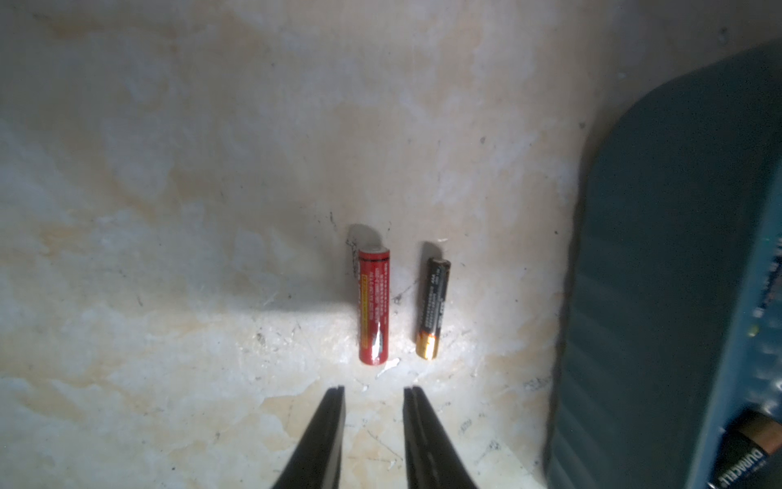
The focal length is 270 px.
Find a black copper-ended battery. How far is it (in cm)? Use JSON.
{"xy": [433, 308], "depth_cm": 11.9}
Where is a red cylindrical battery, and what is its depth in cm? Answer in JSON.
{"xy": [374, 307], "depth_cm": 11.3}
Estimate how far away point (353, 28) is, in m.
0.10
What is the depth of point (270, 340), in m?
0.12
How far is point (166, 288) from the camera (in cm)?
11.5
